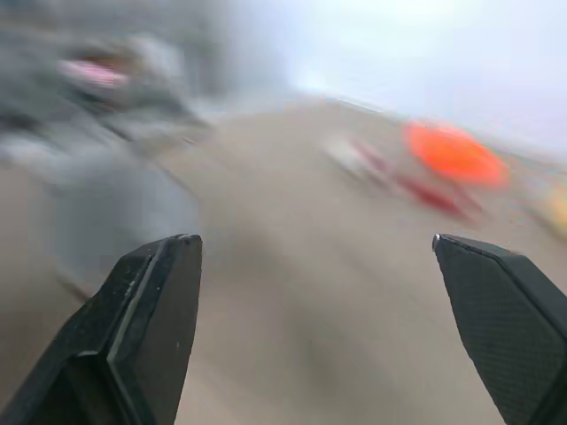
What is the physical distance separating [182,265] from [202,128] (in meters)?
0.654

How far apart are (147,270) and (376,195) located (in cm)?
38.7

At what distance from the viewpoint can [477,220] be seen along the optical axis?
14.66 inches

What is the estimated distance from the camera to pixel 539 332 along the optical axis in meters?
0.061

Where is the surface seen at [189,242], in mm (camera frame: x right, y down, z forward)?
(-24, 7, 88)

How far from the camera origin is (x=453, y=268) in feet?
0.303

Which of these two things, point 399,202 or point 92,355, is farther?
point 399,202

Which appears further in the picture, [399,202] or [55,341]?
[399,202]

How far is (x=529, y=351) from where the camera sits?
0.207 ft

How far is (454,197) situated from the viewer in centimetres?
41.6

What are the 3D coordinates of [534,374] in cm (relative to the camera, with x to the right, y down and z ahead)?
(4.5, 2.9, 6.2)

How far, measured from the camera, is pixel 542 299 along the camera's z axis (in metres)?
0.063

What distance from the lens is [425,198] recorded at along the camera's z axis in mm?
414

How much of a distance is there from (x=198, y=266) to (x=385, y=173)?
40.4 centimetres

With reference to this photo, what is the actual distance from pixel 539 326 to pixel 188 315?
0.071 metres

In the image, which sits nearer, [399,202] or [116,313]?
[116,313]

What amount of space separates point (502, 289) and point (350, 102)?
0.803 meters

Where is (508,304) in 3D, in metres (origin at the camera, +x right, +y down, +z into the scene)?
(0.045, 0.018, 0.069)

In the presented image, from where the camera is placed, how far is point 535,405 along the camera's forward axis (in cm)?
6.2

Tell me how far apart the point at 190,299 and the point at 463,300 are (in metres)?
0.068

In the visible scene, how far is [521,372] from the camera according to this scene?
0.214ft
